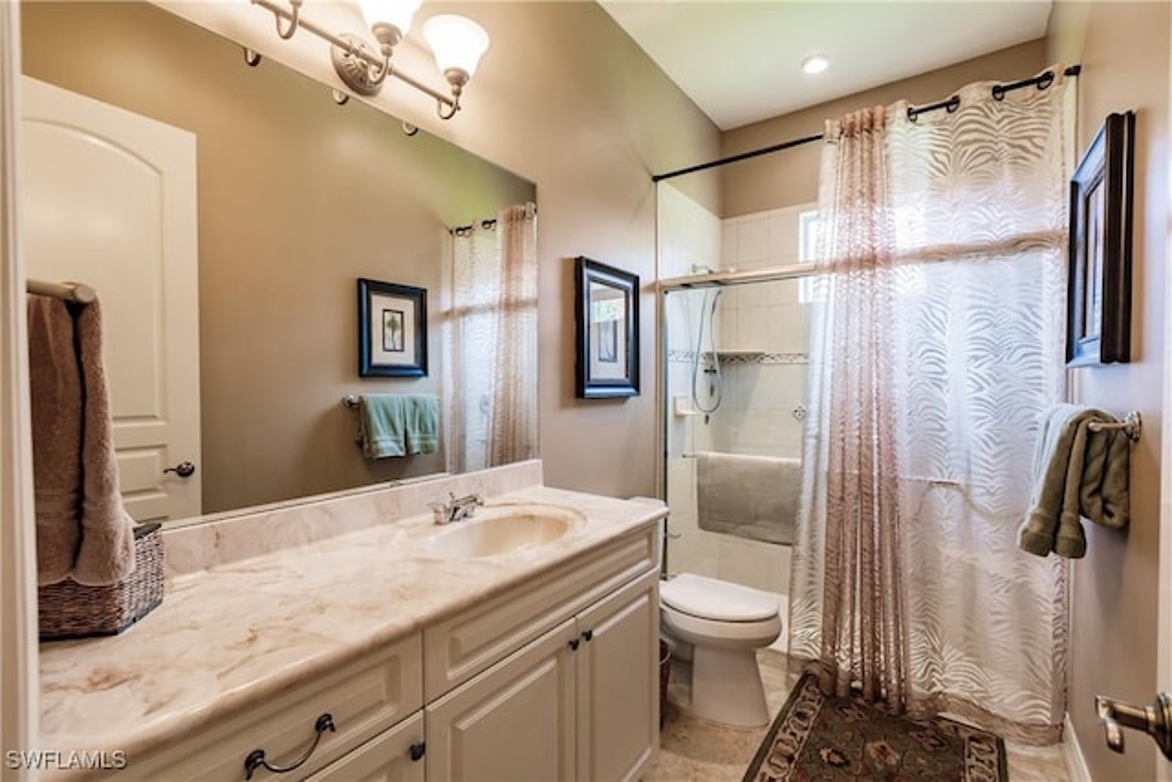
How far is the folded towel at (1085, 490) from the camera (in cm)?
110.4
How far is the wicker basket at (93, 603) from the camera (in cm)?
75.4
